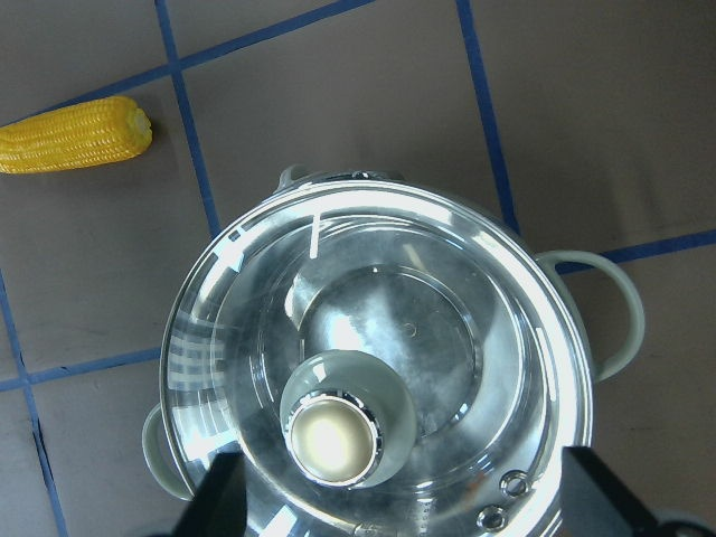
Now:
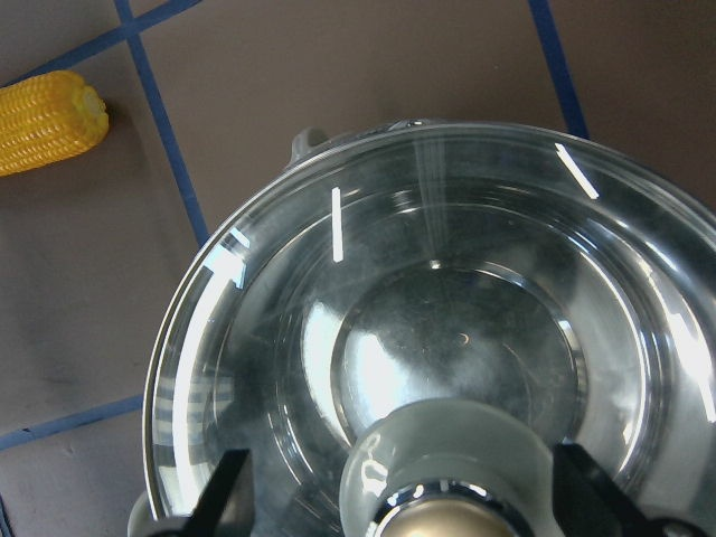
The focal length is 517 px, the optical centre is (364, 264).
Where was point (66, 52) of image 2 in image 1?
[124, 78]
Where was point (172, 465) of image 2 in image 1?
[181, 386]
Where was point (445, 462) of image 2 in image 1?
[345, 383]
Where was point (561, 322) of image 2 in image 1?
[465, 319]
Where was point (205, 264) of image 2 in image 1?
[214, 251]
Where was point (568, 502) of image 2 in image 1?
on the gripper
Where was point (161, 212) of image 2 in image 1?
[186, 208]
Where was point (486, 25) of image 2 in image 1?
[439, 94]
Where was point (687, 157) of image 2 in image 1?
[577, 207]
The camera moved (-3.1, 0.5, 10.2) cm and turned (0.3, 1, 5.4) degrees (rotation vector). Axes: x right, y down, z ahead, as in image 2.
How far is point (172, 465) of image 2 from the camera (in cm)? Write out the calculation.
Match in image 1: (181, 386)
Lens distortion: small
Corrected for the turn = (181, 386) rotated by (-0.3, -1, -5.4) degrees = (183, 407)
Shift in y = 407 - 465 = -58 px
Pixels from centre = 407 - 264 = 143 px
Depth = (focal length × move down - pixels from centre × move ahead) / shift = (517 × 0.5 - 143 × 10.2) / (-58) = (258.5 - 1458.6) / (-58) = -1200.1 / (-58) = 20.7 cm
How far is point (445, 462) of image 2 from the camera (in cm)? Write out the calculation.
Match in image 1: (345, 383)
Lens distortion: small
Corrected for the turn = (345, 383) rotated by (-0.3, -1, -5.4) degrees = (347, 388)
Shift in x = 347 - 445 = -98 px
Pixels from centre = 347 - 364 = -17 px
Depth = (focal length × move right - pixels from centre × move ahead) / shift = (517 × (-3.1) - (-17) × 10.2) / (-98) = (-1602.7 - (-173.4)) / (-98) = -1429.3 / (-98) = 14.6 cm
